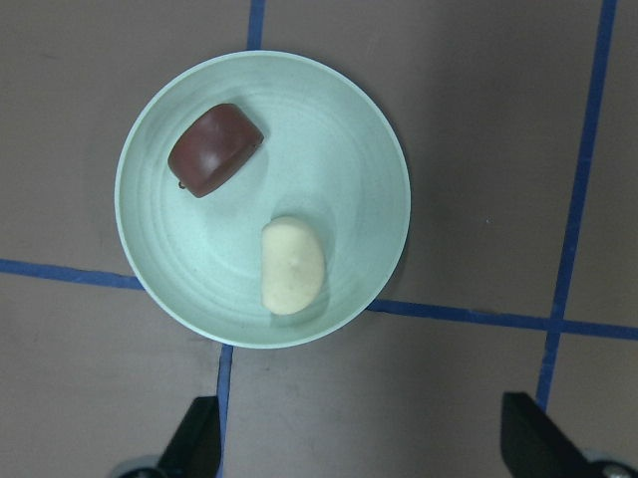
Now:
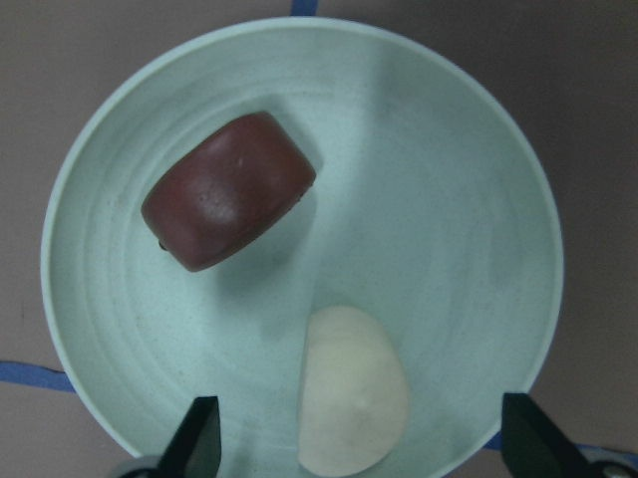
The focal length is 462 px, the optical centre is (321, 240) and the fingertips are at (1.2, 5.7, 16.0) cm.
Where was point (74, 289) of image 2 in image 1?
[132, 215]
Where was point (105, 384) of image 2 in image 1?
[150, 272]
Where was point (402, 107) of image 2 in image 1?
[312, 96]
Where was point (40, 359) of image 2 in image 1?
[111, 268]
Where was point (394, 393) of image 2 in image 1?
[313, 257]
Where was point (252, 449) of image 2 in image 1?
[241, 316]
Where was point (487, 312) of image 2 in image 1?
[377, 217]
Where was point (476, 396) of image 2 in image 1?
[374, 270]
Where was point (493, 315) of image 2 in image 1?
[381, 218]
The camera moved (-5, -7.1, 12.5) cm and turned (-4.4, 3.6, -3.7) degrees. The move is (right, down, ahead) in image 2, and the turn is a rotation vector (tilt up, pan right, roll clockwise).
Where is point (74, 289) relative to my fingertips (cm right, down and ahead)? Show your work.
Same point in image 1: (132, 215)
Lens distortion: small
With the camera's turn undone = (132, 215) rotated by (4.4, -3.6, 3.7) degrees = (99, 164)
Shift in y = 164 - 289 = -125 px
Pixels from centre = 164 - 240 = -76 px
Depth = (focal length * move down - pixels from centre * move ahead) / shift = (462 * (-7.1) - (-76) * 12.5) / (-125) = (-3280.2 - (-950)) / (-125) = -2330.2 / (-125) = 18.6 cm
Right of the camera = (x - centre x) * depth / focal length = (74 - 321) * 18.6 / 462 = -9.9 cm
Down from the camera = (y - centre y) * depth / focal length = (289 - 240) * 18.6 / 462 = 2.0 cm
From the fingertips = (right, down, depth) - fingertips = (-9.9, 2.0, 18.6) - (1.2, 5.7, 16.0) = (-11.1, -3.7, 2.6) cm
Is that point where the fingertips would close? no
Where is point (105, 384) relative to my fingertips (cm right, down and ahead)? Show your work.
Same point in image 1: (150, 272)
Lens distortion: small
With the camera's turn undone = (150, 272) rotated by (4.4, -3.6, 3.7) degrees = (116, 225)
Shift in y = 225 - 384 = -159 px
Pixels from centre = 225 - 240 = -15 px
Depth = (focal length * move down - pixels from centre * move ahead) / shift = (462 * (-7.1) - (-15) * 12.5) / (-159) = (-3280.2 - (-187.5)) / (-159) = -3092.7 / (-159) = 19.5 cm
Right of the camera = (x - centre x) * depth / focal length = (105 - 321) * 19.5 / 462 = -9.1 cm
Down from the camera = (y - centre y) * depth / focal length = (384 - 240) * 19.5 / 462 = 6.1 cm
From the fingertips = (right, down, depth) - fingertips = (-9.1, 6.1, 19.5) - (1.2, 5.7, 16.0) = (-10.3, 0.4, 3.5) cm
Is that point where the fingertips would close? no
